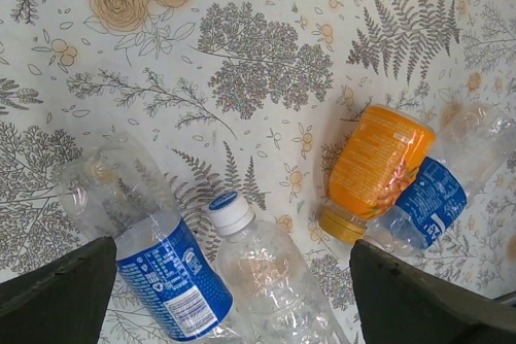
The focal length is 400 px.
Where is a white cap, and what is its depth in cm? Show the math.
Location: (230, 211)
Opposite edges: (221, 195), (239, 230)
Apparent size = √((239 − 221)² + (230 − 195)²) = 39 px
Actual size ≈ 3.0 cm
Distance = focal length × actual size ÷ apparent size = 400 × 3.0 ÷ 39 = 30.8 cm
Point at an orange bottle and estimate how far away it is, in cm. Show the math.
Location: (388, 146)
Opposite edges: (338, 238), (405, 116)
Apparent size = √((405 − 338)² + (238 − 116)²) = 139 px
Actual size ≈ 11.7 cm
Distance = focal length × actual size ÷ apparent size = 400 × 11.7 ÷ 139 = 33.7 cm
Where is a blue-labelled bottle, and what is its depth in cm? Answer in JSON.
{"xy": [115, 195], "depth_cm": 29.4}
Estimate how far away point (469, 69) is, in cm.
44.0
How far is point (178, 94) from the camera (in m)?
0.304
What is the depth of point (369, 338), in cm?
12.7
